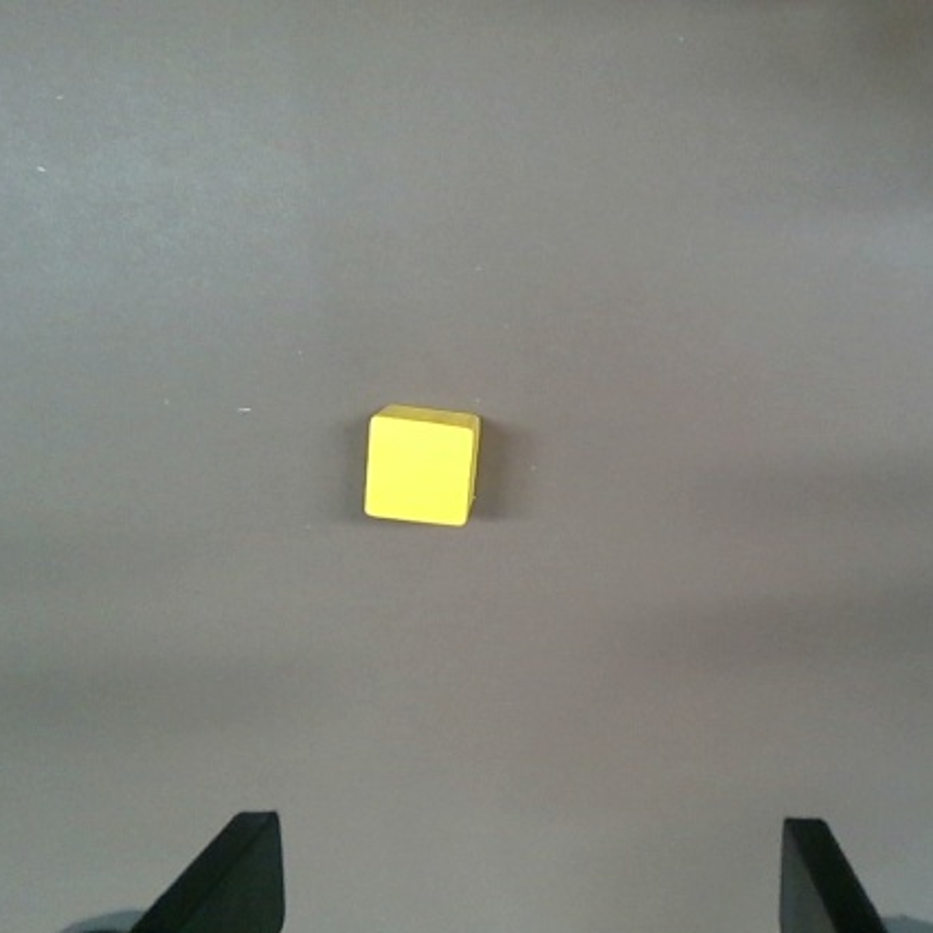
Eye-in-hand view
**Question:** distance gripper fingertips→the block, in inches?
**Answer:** 10.6 inches

